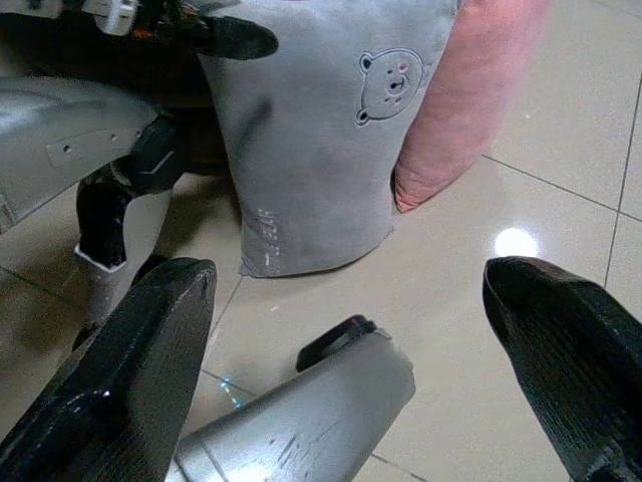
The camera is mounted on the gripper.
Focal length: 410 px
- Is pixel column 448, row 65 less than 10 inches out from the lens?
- No
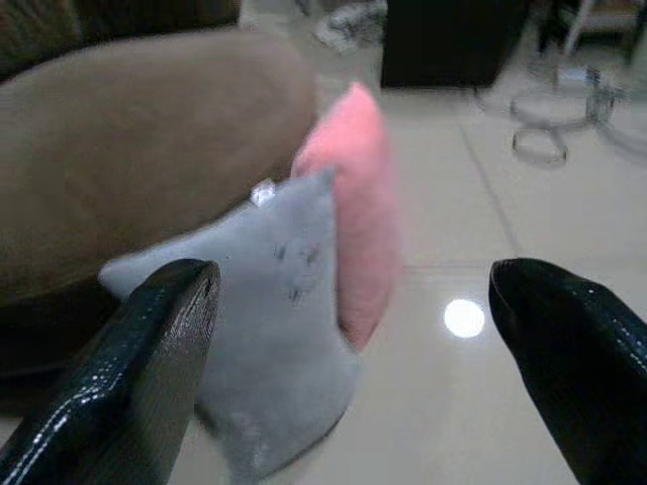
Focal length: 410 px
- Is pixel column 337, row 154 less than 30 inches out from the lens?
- Yes
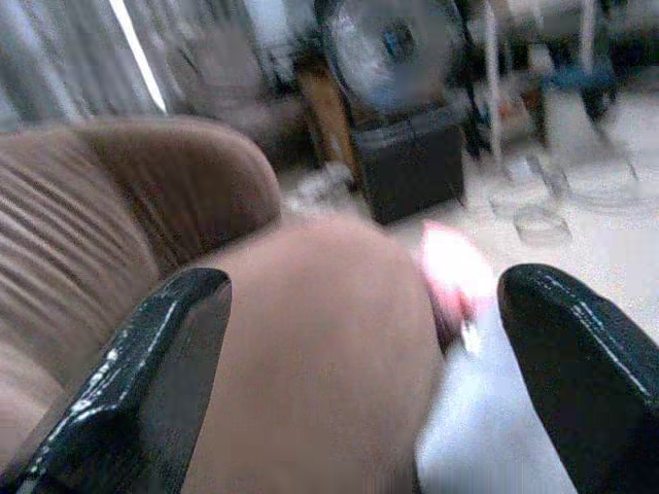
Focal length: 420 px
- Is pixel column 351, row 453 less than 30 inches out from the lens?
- Yes
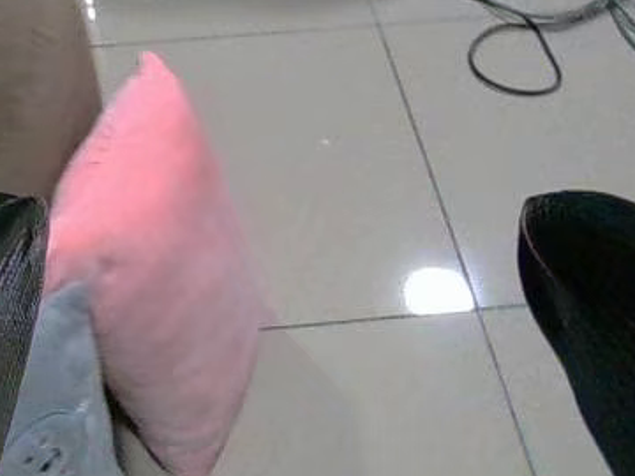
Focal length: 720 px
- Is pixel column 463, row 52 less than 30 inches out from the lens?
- No
